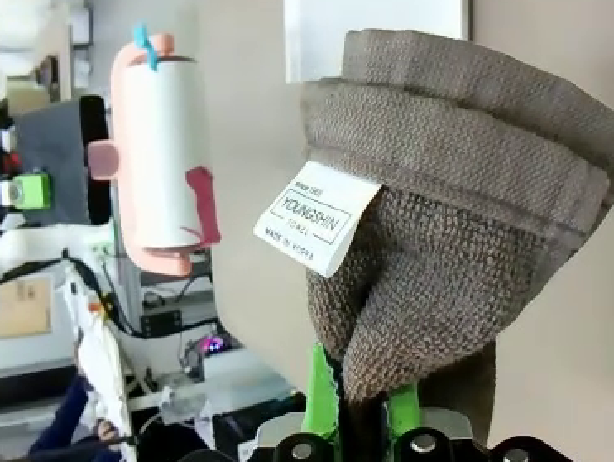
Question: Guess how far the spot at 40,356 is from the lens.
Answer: 5.423 m.

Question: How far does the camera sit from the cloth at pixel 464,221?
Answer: 0.109 m.

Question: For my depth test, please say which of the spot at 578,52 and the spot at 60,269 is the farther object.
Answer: The spot at 60,269.

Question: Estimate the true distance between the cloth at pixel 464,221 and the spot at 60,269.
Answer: 2.694 m.

